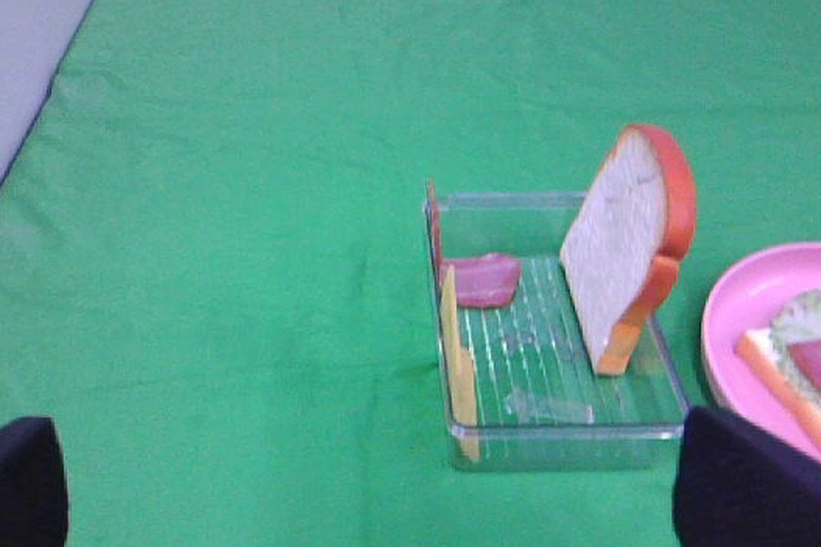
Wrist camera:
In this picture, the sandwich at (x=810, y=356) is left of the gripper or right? Right
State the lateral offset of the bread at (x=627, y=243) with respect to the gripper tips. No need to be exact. Right by 16 cm
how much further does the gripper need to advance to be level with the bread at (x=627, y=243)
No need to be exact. About 33 cm
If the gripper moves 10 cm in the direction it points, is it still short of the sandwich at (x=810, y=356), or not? Yes
